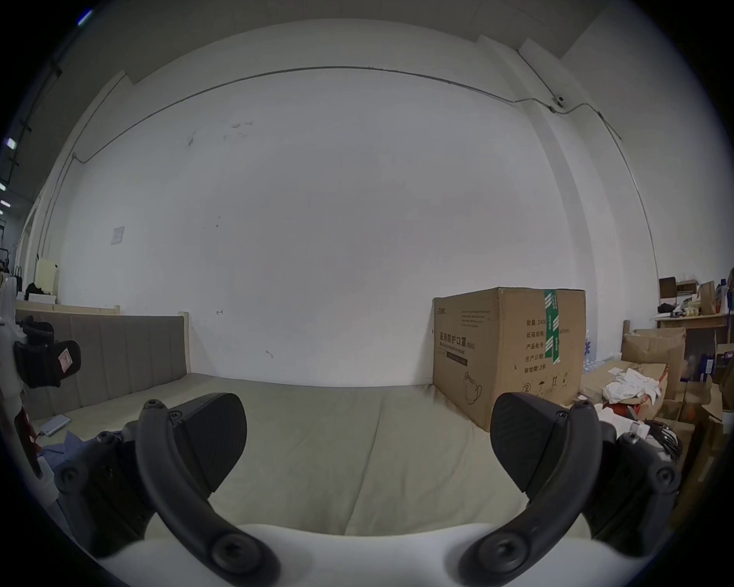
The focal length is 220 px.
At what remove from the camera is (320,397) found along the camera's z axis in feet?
3.098

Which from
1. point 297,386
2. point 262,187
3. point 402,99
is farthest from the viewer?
point 402,99

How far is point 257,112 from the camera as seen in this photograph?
49.78 inches

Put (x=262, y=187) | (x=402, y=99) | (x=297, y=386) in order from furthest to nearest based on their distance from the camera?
(x=402, y=99) → (x=262, y=187) → (x=297, y=386)

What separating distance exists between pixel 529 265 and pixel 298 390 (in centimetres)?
167.4

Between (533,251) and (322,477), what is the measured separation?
1.766 m

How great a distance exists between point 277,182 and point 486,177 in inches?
57.40

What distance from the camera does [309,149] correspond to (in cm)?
125.2

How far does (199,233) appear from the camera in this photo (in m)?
1.152

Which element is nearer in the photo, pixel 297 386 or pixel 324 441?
pixel 324 441

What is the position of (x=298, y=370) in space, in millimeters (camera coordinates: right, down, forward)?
(-379, 423, 1130)

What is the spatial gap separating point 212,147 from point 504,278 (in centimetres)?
238.7

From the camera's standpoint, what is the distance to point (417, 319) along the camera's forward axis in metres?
1.202

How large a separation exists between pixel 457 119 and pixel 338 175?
3.871ft

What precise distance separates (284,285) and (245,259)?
0.979 ft

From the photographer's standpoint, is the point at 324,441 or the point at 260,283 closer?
the point at 324,441

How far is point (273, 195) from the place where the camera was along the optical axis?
120.7 cm

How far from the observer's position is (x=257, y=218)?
118.8 centimetres

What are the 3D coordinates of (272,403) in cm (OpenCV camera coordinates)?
(-41.0, 47.9, 82.6)

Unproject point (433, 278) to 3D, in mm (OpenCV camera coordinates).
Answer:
(380, -84, 1227)

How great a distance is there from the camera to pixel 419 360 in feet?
3.886

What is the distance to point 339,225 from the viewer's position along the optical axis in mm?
1217

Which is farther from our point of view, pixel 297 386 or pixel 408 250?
pixel 408 250
